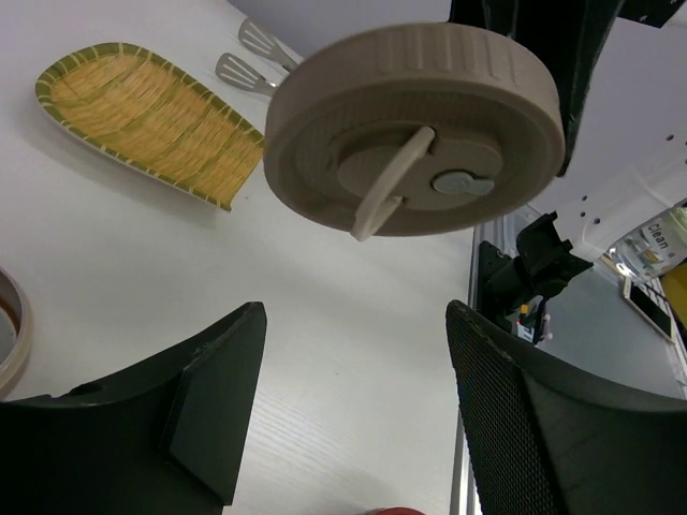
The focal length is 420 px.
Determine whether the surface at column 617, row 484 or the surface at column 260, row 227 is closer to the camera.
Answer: Looks like the surface at column 617, row 484.
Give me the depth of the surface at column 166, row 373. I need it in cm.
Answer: The surface at column 166, row 373 sits about 8.4 centimeters away.
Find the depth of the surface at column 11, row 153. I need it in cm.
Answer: 36.2 centimeters.
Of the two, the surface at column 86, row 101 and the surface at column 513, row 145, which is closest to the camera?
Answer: The surface at column 513, row 145 is nearer.
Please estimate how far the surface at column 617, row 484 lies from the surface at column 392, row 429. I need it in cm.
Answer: They're about 39.0 centimeters apart.
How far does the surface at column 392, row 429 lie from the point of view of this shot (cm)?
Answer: 42.0 centimeters from the camera.
